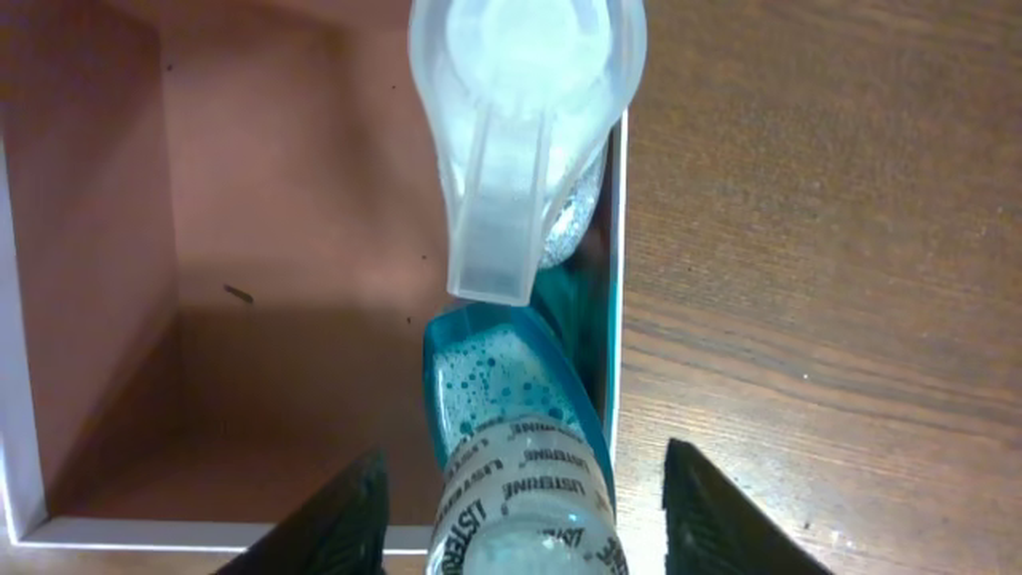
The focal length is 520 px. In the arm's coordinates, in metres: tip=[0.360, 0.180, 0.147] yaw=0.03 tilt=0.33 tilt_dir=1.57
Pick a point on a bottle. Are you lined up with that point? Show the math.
Bottle: at (527, 64)
Where the gripper would land: (504, 327)
Gap right in the image ≈ 0.003 m
Gap up in the image ≈ 0.069 m
Image right, in the arm's axes = (cos(yaw), sin(yaw)) = (cos(0.03), sin(0.03)) = (1.000, 0.030)
Image up, in the arm's axes = (-sin(yaw), cos(yaw)) = (-0.030, 1.000)
Move = gap right × image right + gap up × image up = 0.003 × (1.000, 0.030) + 0.069 × (-0.030, 1.000) = (0.001, 0.069) m
Target = tip + move = (0.360, 0.180) + (0.001, 0.069) = (0.361, 0.249) m
Distance to move = √(0.001² + 0.069²) = 0.069 m
Lined up (within 0.02 m)? 0.069 ≥ 0.02, so no
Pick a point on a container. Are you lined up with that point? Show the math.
Container: at (225, 233)
Where the gripper would land: (504, 327)
Gap right in the image ≈ -0.131 m
Gap up in the image ≈ 0.044 m
Image right, in the arm's axes = (cos(yaw), sin(yaw)) = (cos(0.03), sin(0.03)) = (1.000, 0.030)
Image up, in the arm's axes = (-sin(yaw), cos(yaw)) = (-0.030, 1.000)
Move = gap right × image right + gap up × image up = -0.131 × (1.000, 0.030) + 0.044 × (-0.030, 1.000) = (-0.132, 0.040) m
Target = tip + move = (0.360, 0.180) + (-0.132, 0.040) = (0.228, 0.220) m
Distance to move = √((-0.132)² + 0.040²) = 0.138 m
Lined up (within 0.02 m)? 0.138 ≥ 0.02, so no
